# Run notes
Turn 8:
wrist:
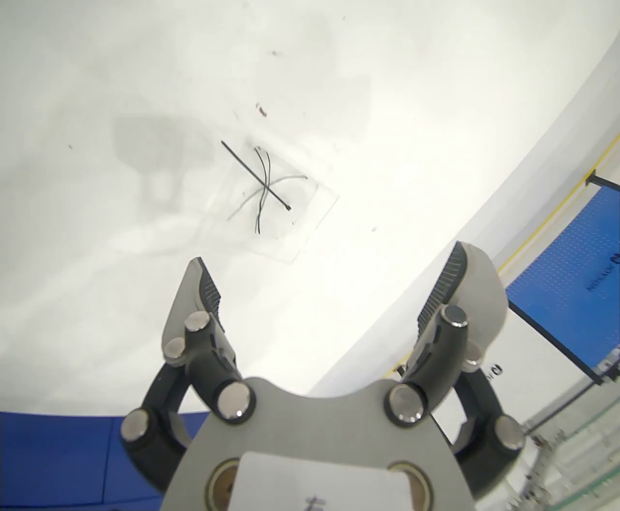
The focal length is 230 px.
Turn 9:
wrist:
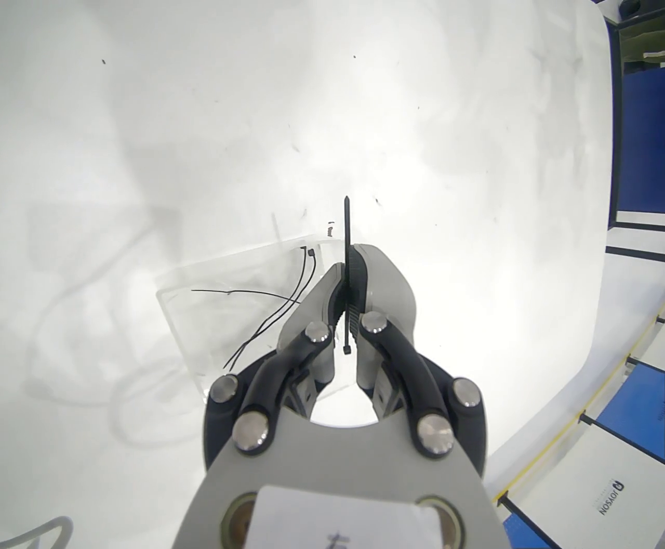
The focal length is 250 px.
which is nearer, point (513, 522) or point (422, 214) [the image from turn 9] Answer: Point (422, 214) is in front.
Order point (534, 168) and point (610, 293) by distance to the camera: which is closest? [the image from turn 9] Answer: Point (534, 168).
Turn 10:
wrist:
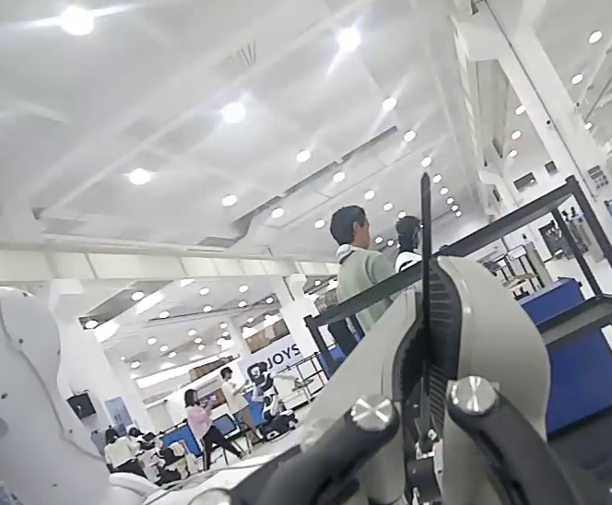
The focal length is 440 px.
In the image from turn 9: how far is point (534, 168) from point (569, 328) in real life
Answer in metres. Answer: Around 0.293 m.
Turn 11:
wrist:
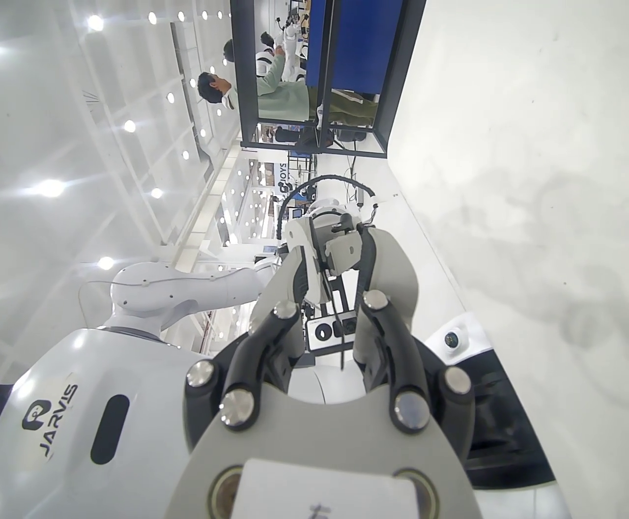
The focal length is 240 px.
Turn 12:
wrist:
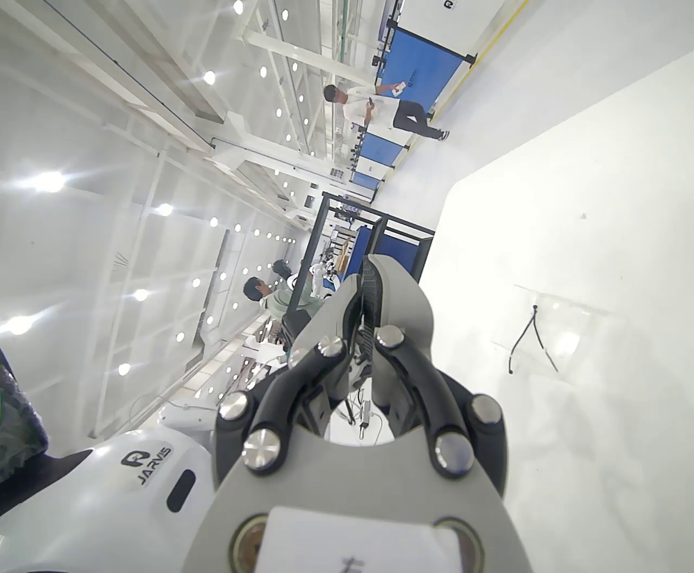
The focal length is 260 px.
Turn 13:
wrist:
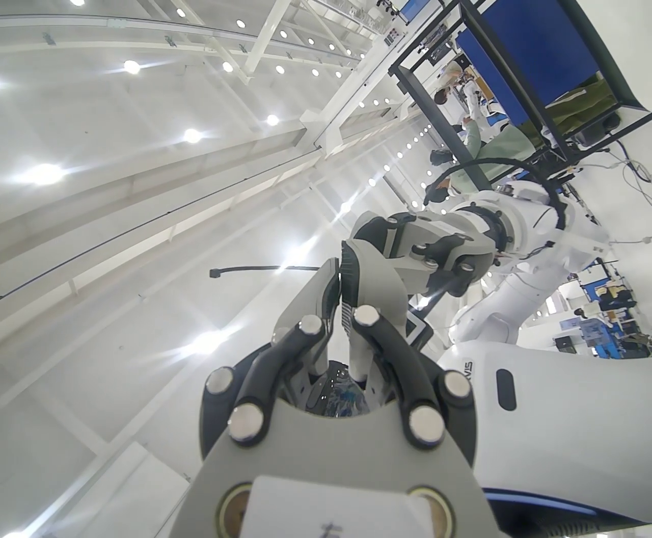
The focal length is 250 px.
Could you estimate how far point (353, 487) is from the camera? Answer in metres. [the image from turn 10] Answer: Close to 0.076 m.
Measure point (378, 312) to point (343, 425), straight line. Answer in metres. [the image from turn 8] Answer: Around 0.433 m.
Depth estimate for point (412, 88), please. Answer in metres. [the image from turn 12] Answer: I'd estimate 4.059 m.
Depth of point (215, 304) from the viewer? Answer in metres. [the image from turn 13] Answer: Estimated at 4.143 m.
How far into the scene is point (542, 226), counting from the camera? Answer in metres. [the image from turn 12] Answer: 0.384 m from the camera.
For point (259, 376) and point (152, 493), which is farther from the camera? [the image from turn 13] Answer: Farther: point (152, 493)
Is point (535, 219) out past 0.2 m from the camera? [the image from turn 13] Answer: yes
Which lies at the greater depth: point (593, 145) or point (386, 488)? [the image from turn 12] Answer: Point (593, 145) is deeper.
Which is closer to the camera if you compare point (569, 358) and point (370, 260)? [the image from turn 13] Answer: Pretty sure it's point (370, 260).
